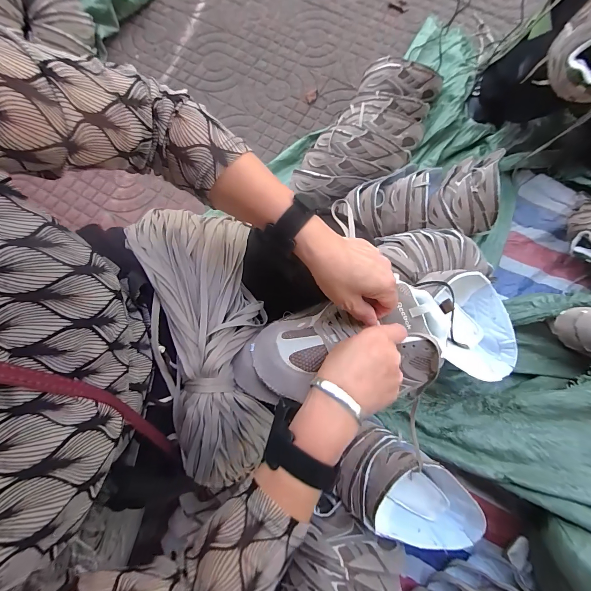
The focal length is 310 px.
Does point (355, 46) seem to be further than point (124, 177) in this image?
Yes

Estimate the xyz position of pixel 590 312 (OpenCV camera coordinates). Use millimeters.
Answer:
(630, 37, 672)

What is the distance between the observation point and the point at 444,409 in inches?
29.32

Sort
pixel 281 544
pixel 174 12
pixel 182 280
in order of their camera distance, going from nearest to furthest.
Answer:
pixel 281 544, pixel 182 280, pixel 174 12

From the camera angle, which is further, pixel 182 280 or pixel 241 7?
pixel 241 7

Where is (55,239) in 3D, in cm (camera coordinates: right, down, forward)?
(-16.0, -3.7, 20.7)

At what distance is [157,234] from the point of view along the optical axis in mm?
389

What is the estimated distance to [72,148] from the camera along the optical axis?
221 mm

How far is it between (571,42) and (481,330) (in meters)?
0.577

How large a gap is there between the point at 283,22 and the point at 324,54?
0.188 m

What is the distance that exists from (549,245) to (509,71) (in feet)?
1.629

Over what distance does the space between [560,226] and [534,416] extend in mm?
576

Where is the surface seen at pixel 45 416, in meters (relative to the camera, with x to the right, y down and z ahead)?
(-0.156, 0.076, 0.195)

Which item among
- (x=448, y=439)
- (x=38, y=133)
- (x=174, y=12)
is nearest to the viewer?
(x=38, y=133)

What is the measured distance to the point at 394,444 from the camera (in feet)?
2.111

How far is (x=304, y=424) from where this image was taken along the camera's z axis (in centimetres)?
27.5

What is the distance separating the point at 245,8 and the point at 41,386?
1.437 metres

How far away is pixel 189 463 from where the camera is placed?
353mm

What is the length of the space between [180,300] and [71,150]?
0.182 metres

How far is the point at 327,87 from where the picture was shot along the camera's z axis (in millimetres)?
1041

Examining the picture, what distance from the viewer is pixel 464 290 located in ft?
2.183

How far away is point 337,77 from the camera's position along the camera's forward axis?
1.043m

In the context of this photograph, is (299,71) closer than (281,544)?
No
